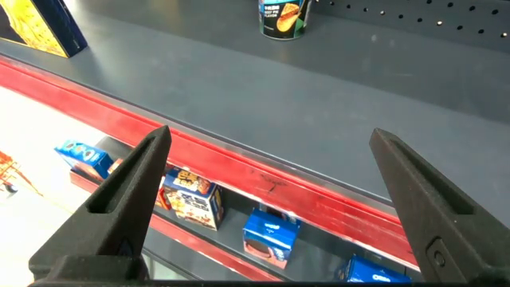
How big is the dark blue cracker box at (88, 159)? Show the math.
Real size ~ 13.6 cm
Edges: (57, 146), (108, 168)
Size in the image = sqrt((108 - 57)**2 + (168 - 146)**2) = 56 px
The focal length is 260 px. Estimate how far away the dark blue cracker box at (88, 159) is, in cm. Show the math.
Distance from the camera = focal length * real size / size in the image = 260 * 13.6 / 56 = 63.1 cm
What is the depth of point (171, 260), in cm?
82.2
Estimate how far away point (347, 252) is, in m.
0.537
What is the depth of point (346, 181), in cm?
25.2
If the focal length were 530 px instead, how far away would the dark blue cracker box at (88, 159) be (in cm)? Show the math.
Distance from the camera = focal length * real size / size in the image = 530 * 13.6 / 56 = 128.7 cm
